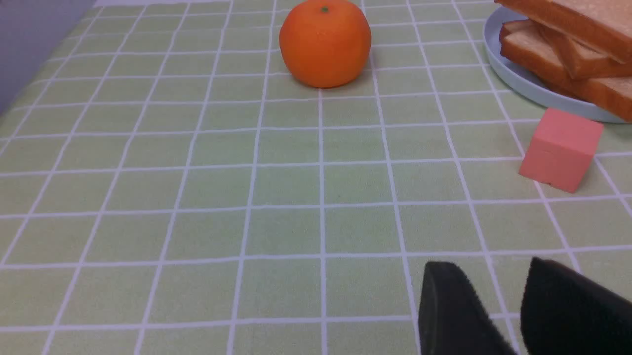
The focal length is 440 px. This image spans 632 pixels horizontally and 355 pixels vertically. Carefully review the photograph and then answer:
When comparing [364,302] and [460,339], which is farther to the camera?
[364,302]

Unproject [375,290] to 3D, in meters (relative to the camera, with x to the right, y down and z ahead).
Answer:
(0.030, 0.056, 0.231)

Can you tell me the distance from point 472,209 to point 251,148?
0.494ft

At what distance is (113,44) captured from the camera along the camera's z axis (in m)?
0.417

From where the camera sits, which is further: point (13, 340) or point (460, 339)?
point (13, 340)

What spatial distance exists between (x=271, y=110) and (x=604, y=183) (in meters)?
0.229

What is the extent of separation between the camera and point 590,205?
26.6cm

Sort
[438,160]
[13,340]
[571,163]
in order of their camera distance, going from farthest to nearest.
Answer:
[438,160] > [571,163] > [13,340]

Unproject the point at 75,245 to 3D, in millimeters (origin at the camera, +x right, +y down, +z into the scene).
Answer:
(-138, 36, 256)

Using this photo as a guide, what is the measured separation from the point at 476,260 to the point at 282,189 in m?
0.122

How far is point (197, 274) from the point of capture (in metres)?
0.240

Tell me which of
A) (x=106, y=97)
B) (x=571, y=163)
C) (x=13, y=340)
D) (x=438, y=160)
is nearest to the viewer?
(x=13, y=340)

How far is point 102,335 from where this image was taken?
0.218 meters

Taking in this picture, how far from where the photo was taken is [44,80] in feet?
1.238

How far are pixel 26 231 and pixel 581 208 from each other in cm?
32.7

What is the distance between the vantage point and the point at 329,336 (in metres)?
0.214

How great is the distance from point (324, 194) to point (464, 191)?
0.284ft

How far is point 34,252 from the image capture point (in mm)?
253

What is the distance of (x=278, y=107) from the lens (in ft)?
1.120

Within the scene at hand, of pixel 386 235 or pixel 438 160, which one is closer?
pixel 386 235

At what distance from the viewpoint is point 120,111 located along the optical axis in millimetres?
343

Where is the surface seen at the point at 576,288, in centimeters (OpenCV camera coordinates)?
(5.5, 2.3, 9.6)

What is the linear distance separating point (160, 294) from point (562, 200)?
0.774ft
